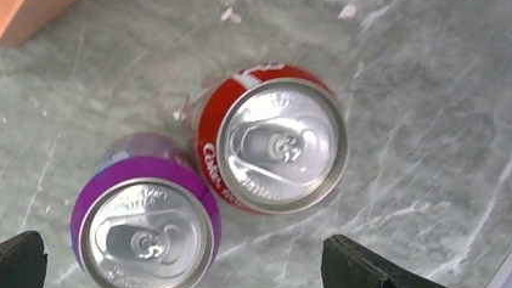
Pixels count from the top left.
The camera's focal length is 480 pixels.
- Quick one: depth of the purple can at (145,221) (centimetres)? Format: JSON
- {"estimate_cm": 19.0}
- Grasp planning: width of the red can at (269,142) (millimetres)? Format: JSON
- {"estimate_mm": 60}
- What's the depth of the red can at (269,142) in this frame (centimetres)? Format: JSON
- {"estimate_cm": 18.8}
